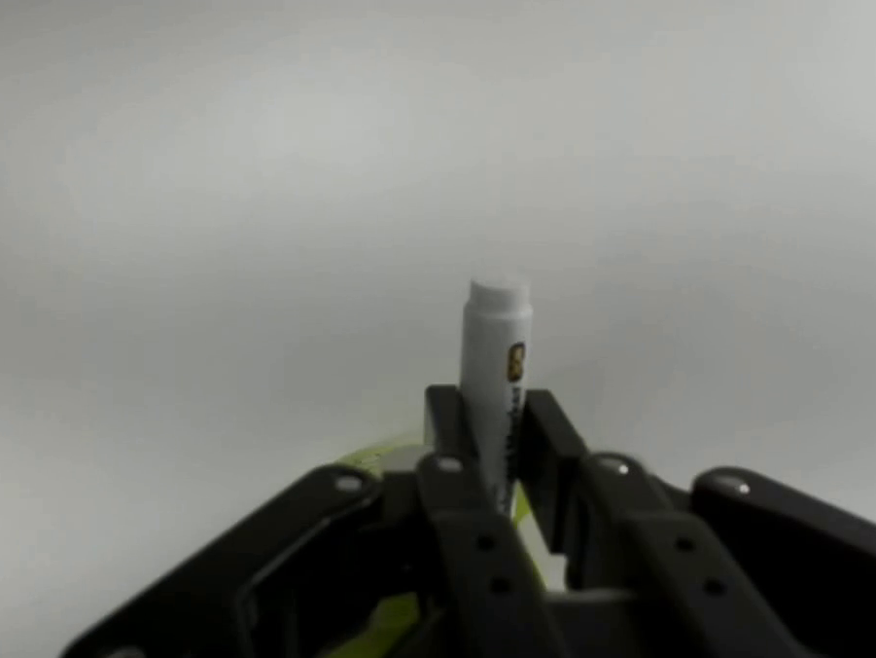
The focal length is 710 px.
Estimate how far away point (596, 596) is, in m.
0.10
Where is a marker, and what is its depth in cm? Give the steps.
Pixel: (498, 308)
Edges: (461, 392), (524, 398)
Apparent span = √((524 − 461)² + (398 − 392)²) = 63 px
True span ≈ 1.4 cm
Depth = focal length × true span ÷ apparent span = 710 × 1.4 ÷ 63 = 15.8 cm
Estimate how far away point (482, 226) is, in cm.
31.6
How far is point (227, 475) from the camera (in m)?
0.31
